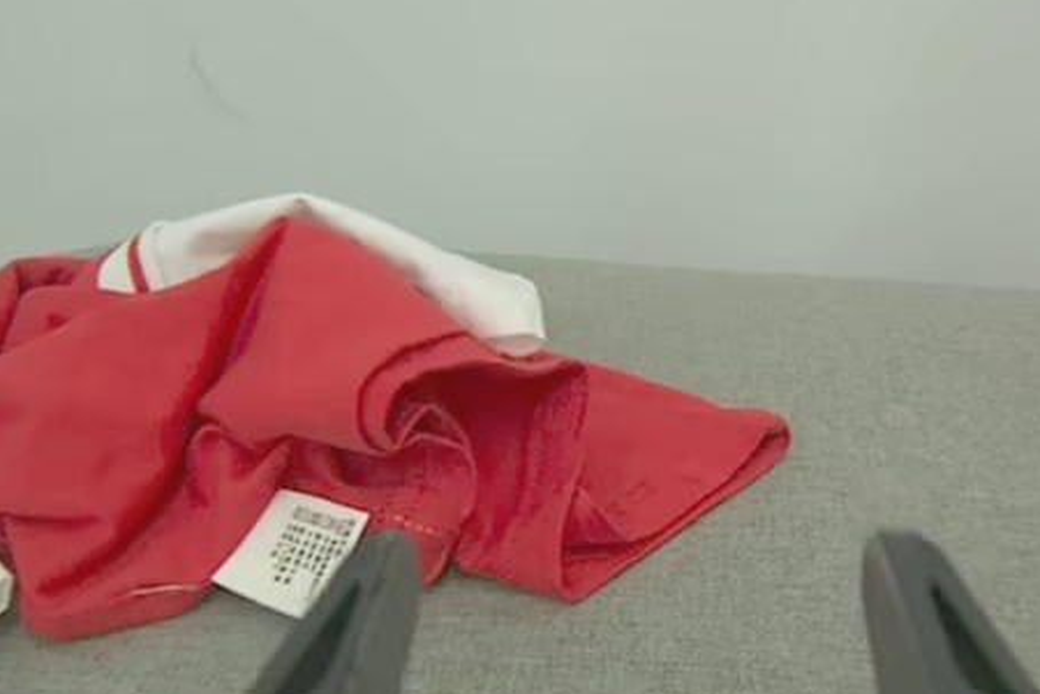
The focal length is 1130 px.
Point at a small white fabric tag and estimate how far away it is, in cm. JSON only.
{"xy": [303, 540], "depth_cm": 24.0}
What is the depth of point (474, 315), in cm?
28.9
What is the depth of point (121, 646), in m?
0.239
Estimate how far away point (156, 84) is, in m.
0.587
